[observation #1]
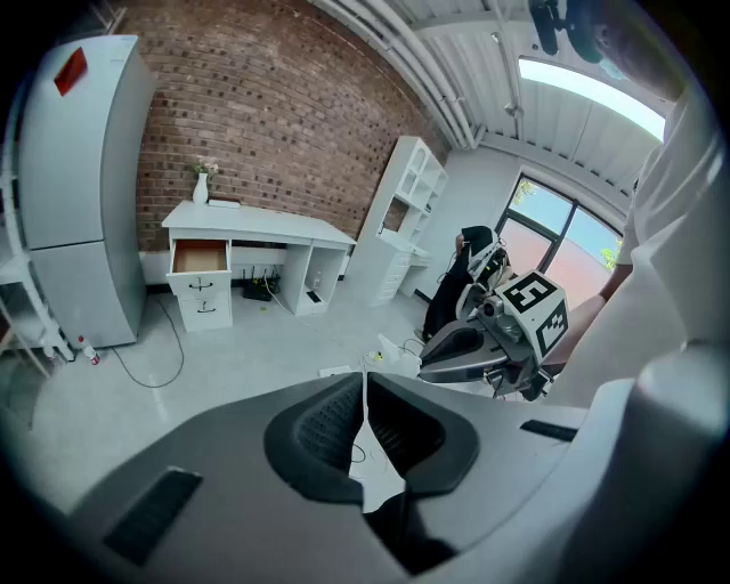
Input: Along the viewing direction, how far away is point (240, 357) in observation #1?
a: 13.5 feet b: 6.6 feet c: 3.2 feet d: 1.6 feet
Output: c
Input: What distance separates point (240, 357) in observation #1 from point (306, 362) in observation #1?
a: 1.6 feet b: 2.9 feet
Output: a
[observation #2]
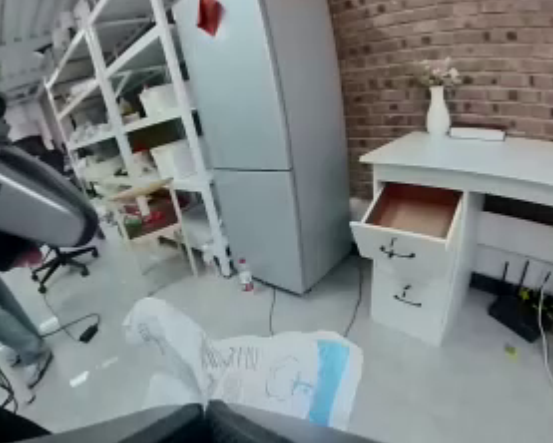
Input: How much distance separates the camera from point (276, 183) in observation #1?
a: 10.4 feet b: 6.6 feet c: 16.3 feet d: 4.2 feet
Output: d
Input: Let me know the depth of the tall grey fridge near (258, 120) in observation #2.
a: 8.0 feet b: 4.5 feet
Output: b
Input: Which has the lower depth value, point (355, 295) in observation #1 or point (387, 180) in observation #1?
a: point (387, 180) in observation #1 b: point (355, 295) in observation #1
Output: a
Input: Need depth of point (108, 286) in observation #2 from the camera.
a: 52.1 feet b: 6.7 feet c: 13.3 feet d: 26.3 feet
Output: b
